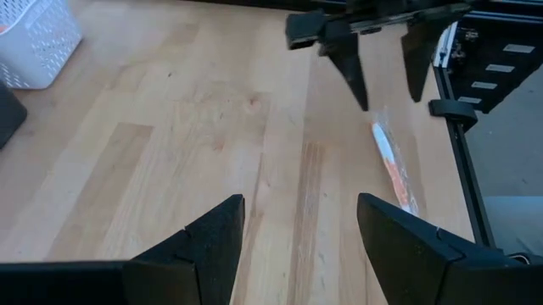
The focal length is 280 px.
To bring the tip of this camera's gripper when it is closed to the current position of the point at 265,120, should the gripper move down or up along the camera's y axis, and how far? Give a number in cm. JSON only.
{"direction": "up", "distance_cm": 6.4}

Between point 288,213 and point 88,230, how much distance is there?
8.04 inches

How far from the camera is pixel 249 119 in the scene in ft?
1.16

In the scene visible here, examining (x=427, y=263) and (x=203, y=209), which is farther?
(x=203, y=209)

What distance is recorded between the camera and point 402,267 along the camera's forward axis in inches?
2.97

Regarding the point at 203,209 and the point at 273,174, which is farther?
the point at 273,174

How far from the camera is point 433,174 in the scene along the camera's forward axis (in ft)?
1.04

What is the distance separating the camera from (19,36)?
1.052 feet

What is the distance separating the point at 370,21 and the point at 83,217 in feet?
1.13

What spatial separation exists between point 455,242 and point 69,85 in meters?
0.47

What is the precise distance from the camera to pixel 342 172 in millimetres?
317

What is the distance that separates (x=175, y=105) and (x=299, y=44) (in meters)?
0.19

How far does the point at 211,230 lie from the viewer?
2.93 inches

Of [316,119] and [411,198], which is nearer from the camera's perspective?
[411,198]

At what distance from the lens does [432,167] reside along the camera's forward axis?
323 millimetres

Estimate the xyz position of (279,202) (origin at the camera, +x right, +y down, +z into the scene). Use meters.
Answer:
(0.006, 0.050, 0.297)

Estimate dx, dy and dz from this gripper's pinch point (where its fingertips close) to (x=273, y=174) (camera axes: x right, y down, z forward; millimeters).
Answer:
(-10, 3, 205)

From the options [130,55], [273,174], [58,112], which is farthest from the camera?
[130,55]

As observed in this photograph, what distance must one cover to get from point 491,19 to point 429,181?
13.45 inches

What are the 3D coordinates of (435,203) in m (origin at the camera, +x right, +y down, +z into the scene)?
(0.178, 0.053, 0.299)

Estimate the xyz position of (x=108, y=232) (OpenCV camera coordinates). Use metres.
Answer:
(-0.167, 0.078, 0.276)

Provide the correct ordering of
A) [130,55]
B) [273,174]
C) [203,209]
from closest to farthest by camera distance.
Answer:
1. [203,209]
2. [273,174]
3. [130,55]

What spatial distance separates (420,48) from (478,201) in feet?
0.59

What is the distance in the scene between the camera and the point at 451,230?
0.932 feet

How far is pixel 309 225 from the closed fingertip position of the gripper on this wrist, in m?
0.18

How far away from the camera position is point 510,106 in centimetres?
144.0

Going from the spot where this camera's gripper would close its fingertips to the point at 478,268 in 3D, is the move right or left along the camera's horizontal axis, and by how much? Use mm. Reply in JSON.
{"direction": "right", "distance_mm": 29}
